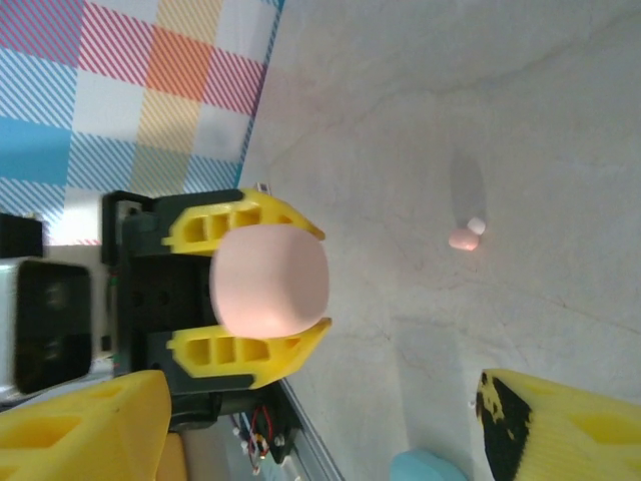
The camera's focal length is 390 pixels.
Is the surface at (293, 407) less than 22 centimeters from the camera?
a. No b. Yes
a
Out of the surface at (196, 101) and the surface at (558, 190), which is closer in?
a. the surface at (196, 101) b. the surface at (558, 190)
b
how far is the surface at (293, 407) from the surface at (558, 190) in real life
a. 36.1 centimeters b. 18.3 centimeters c. 9.2 centimeters
a
Find the distance between the surface at (196, 101) and the surface at (220, 156).
a. 5.4 centimeters b. 1.6 centimeters c. 2.9 centimeters d. 9.9 centimeters
d
Estimate the camera's range to the surface at (204, 360).
a. 15.9 centimeters b. 7.8 centimeters
a
